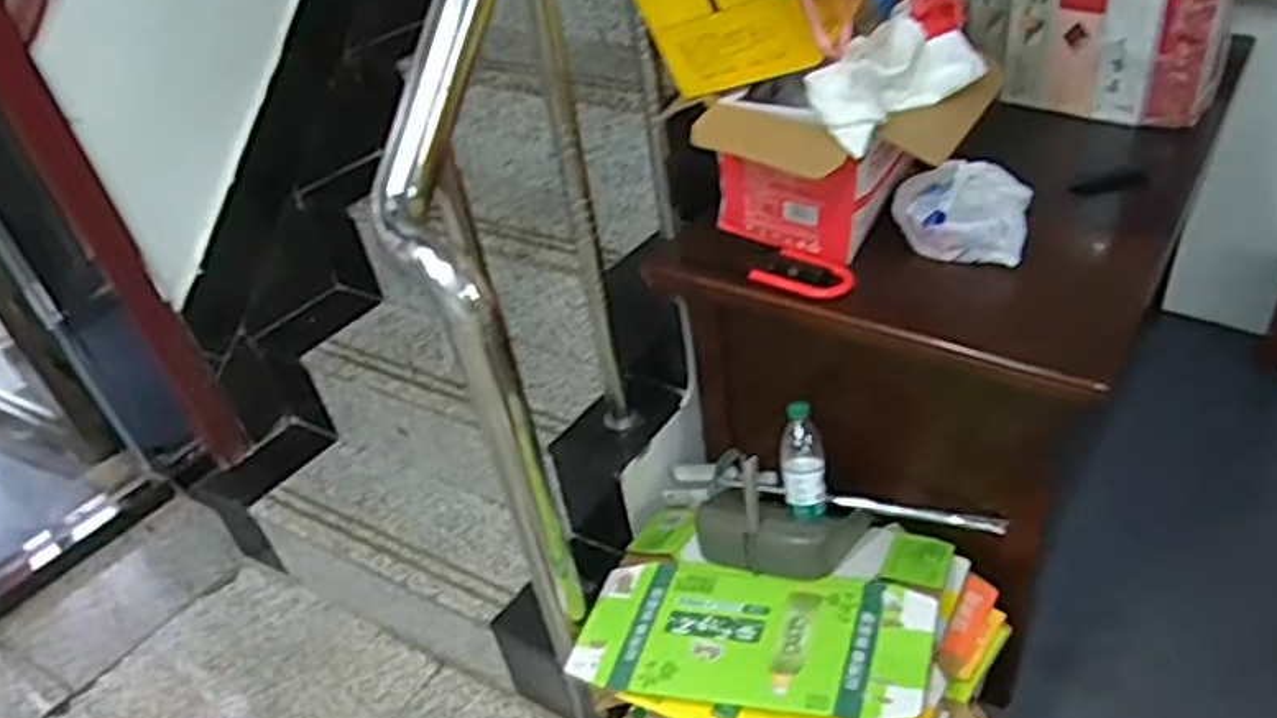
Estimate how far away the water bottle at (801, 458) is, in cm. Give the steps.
Edge pixels: (797, 399), (807, 517)
Physical span ≈ 18.2 cm
Span in pixels = √((807 - 797)² + (517 - 399)²) = 118 px
Focal length ≈ 920 px
Distance from the camera = focal length × physical span / span in pixels = 920 × 18.2 / 118 = 141.9 cm
